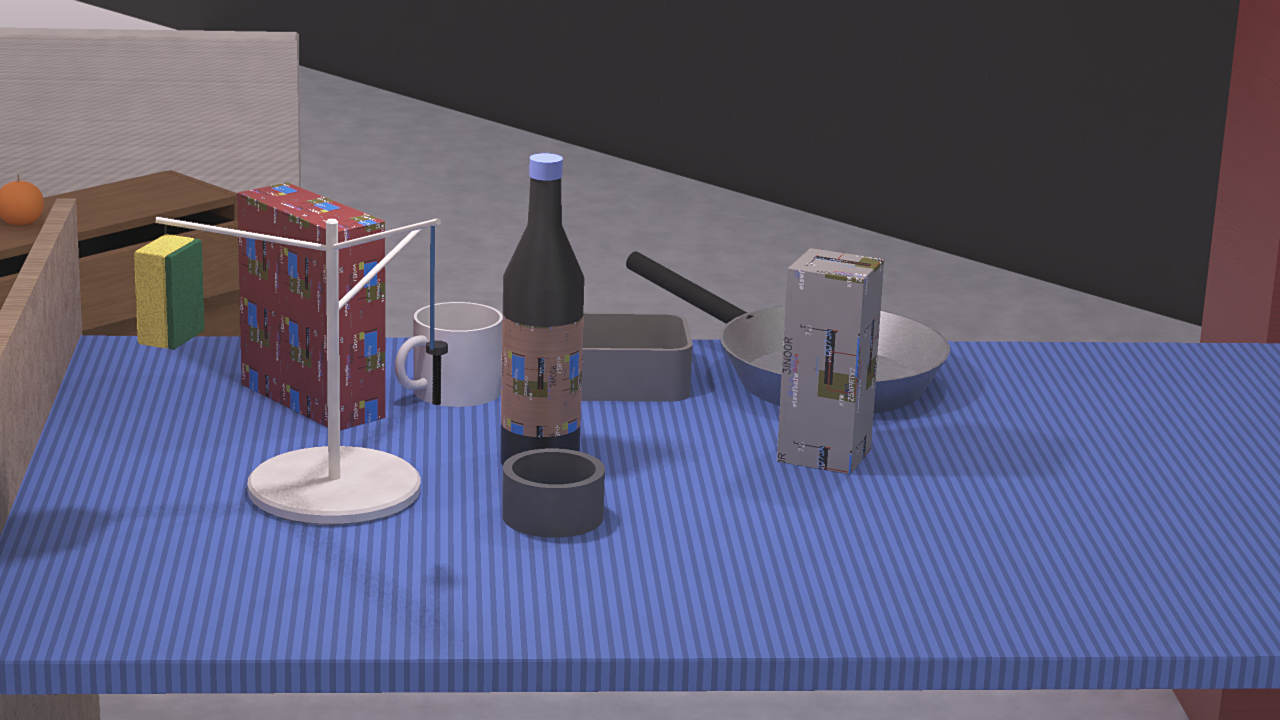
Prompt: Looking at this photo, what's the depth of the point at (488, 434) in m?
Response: 2.47 m.

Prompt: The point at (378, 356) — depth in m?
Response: 2.47 m.

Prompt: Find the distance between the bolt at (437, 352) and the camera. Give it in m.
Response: 2.15 m.

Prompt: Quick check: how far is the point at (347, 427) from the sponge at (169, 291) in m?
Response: 0.35 m.

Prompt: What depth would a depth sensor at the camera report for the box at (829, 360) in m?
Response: 2.37 m.

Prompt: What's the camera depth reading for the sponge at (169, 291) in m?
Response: 2.17 m.

